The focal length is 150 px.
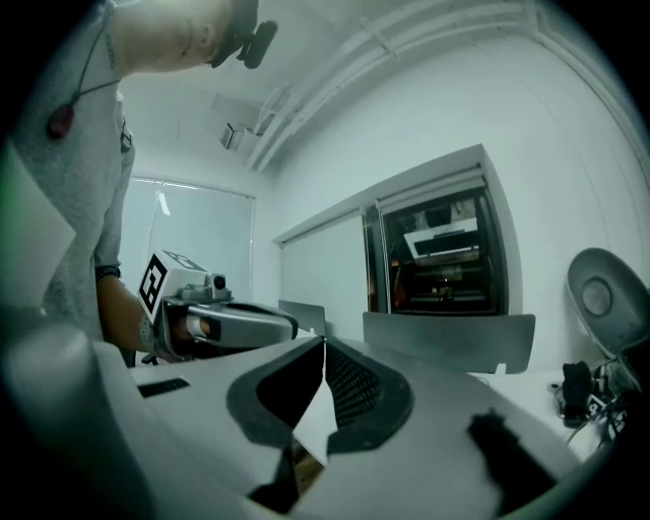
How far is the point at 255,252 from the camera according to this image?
5.950 ft

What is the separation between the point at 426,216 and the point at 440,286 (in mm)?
496

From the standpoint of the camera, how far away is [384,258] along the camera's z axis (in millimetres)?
1028

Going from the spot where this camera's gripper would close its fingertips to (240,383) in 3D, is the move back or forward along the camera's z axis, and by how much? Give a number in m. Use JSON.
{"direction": "back", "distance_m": 0.058}

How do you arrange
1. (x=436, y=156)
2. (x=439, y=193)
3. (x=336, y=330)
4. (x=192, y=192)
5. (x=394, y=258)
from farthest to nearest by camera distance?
(x=192, y=192) → (x=336, y=330) → (x=394, y=258) → (x=439, y=193) → (x=436, y=156)

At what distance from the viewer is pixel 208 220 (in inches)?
59.15

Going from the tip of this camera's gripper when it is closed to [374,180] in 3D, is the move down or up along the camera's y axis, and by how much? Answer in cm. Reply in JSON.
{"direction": "up", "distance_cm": 56.1}

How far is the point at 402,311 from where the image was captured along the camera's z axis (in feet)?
3.166

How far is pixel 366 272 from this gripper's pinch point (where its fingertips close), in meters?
1.018

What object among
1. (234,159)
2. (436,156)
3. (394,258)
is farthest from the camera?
(234,159)

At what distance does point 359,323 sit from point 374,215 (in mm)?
818

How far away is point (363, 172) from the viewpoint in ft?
3.147

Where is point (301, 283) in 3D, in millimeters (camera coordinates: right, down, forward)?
(-285, 264, 1631)

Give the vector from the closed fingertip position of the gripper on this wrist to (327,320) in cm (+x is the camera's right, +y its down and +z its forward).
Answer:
(0.8, 49.0, 120.3)

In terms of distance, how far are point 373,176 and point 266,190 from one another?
1.632m

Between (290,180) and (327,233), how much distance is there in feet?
2.960

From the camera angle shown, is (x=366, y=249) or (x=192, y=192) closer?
(x=366, y=249)

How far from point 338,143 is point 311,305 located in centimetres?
141.0

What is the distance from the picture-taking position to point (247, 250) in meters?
1.771

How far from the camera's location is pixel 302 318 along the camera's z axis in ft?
4.244

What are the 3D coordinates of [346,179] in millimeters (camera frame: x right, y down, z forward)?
(145, -601, 1062)

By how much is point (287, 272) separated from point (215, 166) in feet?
5.594

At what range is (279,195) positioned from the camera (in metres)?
1.904

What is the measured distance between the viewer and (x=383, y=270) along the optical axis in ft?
3.363

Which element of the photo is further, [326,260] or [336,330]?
[326,260]

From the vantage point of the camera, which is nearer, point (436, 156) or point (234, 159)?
point (436, 156)

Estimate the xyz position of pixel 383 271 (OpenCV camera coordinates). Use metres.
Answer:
(0.388, 0.084, 1.024)
